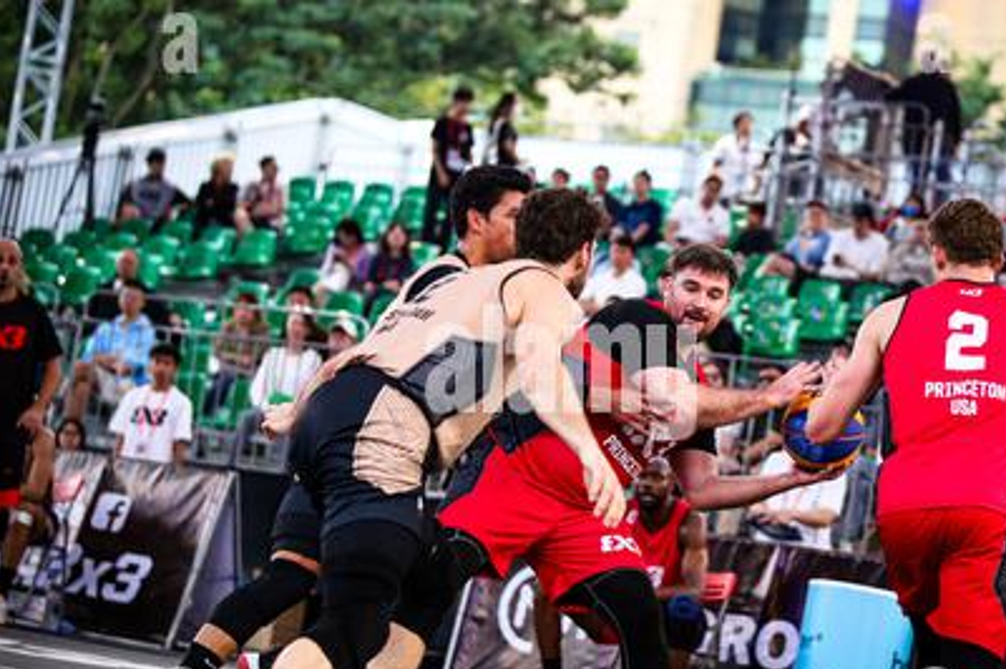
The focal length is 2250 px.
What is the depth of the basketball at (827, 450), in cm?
780.1
